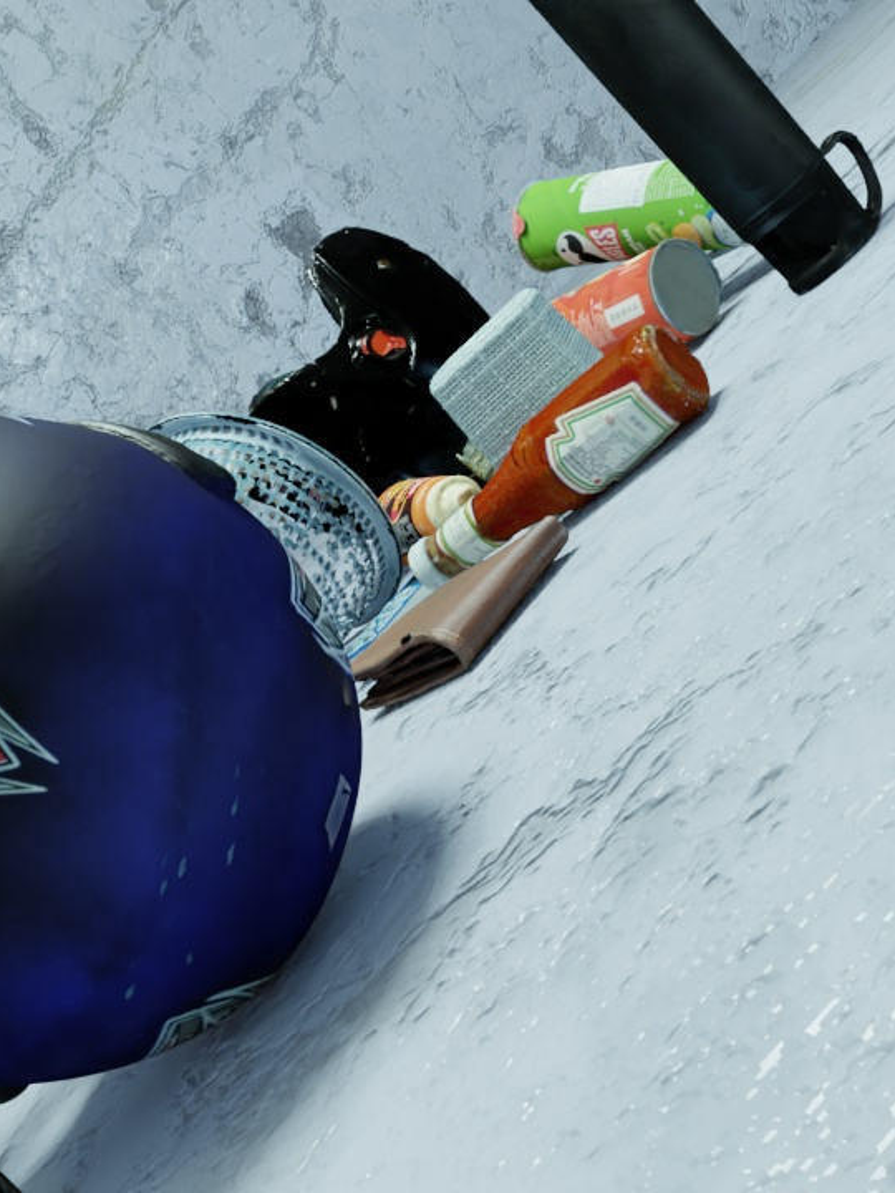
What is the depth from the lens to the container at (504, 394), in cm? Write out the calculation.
Opposite edges: (580, 332), (461, 461)
True size parallel to the image plane: about 10.6 cm
Size in the image = sqrt((580 - 461)^2 + (461 - 332)^2) = 176 px
Focal length: about 1520 px
Distance = focal length * true size / size in the image = 1520 * 10.6 / 176 = 91.5 cm
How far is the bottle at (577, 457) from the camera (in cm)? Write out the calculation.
Opposite edges: (415, 578), (691, 351)
True size parallel to the image plane: about 20.3 cm
Size in the image = sqrt((691 - 415)^2 + (578 - 351)^2) = 357 px
Distance = focal length * true size / size in the image = 1520 * 20.3 / 357 = 86.4 cm
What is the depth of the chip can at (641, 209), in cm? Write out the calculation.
Opposite edges: (511, 231), (716, 210)
True size parallel to the image plane: about 14.8 cm
Size in the image = sqrt((716 - 511)^2 + (231 - 210)^2) = 206 px
Distance = focal length * true size / size in the image = 1520 * 14.8 / 206 = 109.2 cm
